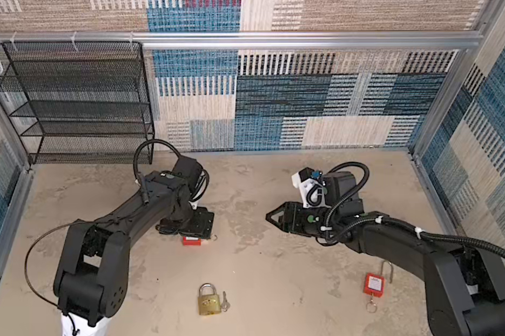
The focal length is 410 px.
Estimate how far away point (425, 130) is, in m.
1.22
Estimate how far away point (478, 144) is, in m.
1.02
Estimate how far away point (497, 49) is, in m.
0.94
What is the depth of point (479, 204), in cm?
101.6
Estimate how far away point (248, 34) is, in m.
1.00
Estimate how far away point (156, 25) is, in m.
0.96
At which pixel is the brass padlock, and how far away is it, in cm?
(208, 304), 91.4 cm
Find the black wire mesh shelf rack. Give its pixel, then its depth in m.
(68, 102), 1.127 m
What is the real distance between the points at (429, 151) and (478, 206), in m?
0.27
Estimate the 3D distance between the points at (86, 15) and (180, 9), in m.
0.22
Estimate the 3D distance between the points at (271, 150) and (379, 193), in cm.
33.8
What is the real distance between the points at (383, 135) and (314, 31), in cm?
44.2
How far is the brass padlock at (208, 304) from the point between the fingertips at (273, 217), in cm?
24.9
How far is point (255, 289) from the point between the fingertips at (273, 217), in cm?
17.1
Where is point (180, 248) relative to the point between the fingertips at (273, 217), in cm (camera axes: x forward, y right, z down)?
6.7, -22.1, 8.3
